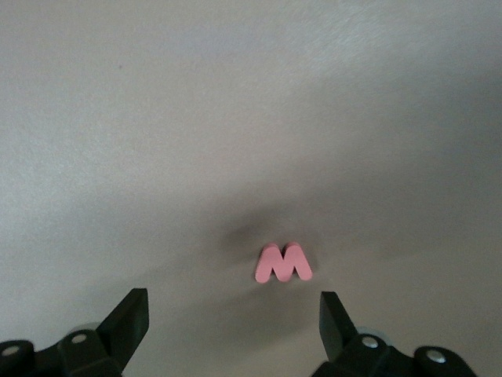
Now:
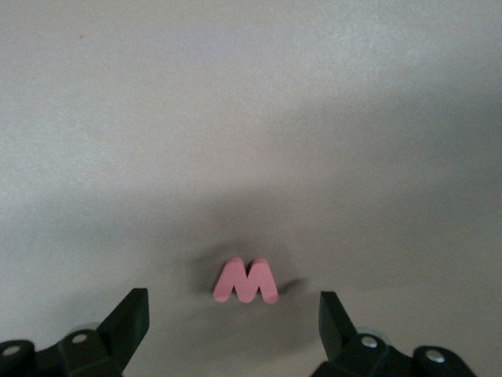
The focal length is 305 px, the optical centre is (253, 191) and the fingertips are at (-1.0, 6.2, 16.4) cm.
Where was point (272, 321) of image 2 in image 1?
[308, 296]
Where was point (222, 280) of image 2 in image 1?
[261, 264]
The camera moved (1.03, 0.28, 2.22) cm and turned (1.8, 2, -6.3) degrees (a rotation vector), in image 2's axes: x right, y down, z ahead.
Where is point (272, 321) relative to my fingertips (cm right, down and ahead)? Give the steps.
In image 1: (308, 296)
Lens distortion: small
Corrected for the turn = (308, 296) rotated by (-1.8, -2, 6.3) degrees = (285, 311)
Parallax in x = 285 − 272 = 13 px
Pixels from centre = 285 − 253 = 32 px
Depth = (focal length × move right − pixels from centre × move ahead) ÷ parallax = (305 × 1.03 − 32 × 2.22) ÷ 13 = (314.15 − 71.04) ÷ 13 = 243.11 ÷ 13 = 18.7 cm
Right of the camera = (x − centre x) × depth ÷ focal length = (272 − 253) × 18.7 ÷ 305 = 1.2 cm
Down from the camera = (y − centre y) × depth ÷ focal length = (321 − 191) × 18.7 ÷ 305 = 8.0 cm
From the fingertips = (right, down, depth) − fingertips = (1.2, 8.0, 18.7) − (-1.0, 6.2, 16.4) = (2.2, 1.8, 2.3) cm
Would closing now pinch that exact spot? no
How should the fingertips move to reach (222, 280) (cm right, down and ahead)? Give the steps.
In image 1: (261, 264)
Lens distortion: small
Corrected for the turn = (261, 264) rotated by (-1.8, -2, 6.3) degrees = (242, 274)
Parallax in x = 242 − 222 = 20 px
Pixels from centre = 242 − 253 = -11 px
Depth = (focal length × move right − pixels from centre × move ahead) ÷ parallax = (305 × 1.03 − (-11) × 2.22) ÷ 20 = (314.15 − (-24.42)) ÷ 20 = 338.57 ÷ 20 = 16.9 cm
Right of the camera = (x − centre x) × depth ÷ focal length = (222 − 253) × 16.9 ÷ 305 = -1.7 cm
Down from the camera = (y − centre y) × depth ÷ focal length = (280 − 191) × 16.9 ÷ 305 = 4.9 cm
From the fingertips = (right, down, depth) − fingertips = (-1.7, 4.9, 16.9) − (-1.0, 6.2, 16.4) = (-0.7, -1.3, 0.5) cm
Would closing now pinch that exact spot? maybe
